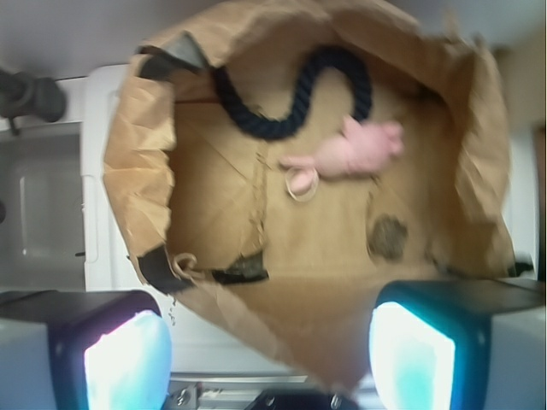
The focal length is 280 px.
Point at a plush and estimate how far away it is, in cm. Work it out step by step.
Position in the image: (365, 147)
Endpoints: (287, 172), (402, 129)
Size in pixels = sqrt((402 - 287)^2 + (172 - 129)^2) = 123 px
Physical size ≈ 10.5 cm
Depth = focal length * physical size / size in pixels = 280 * 10.5 / 123 = 23.9 cm
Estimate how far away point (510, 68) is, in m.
0.24
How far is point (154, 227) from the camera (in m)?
0.14
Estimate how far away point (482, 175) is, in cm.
16.3
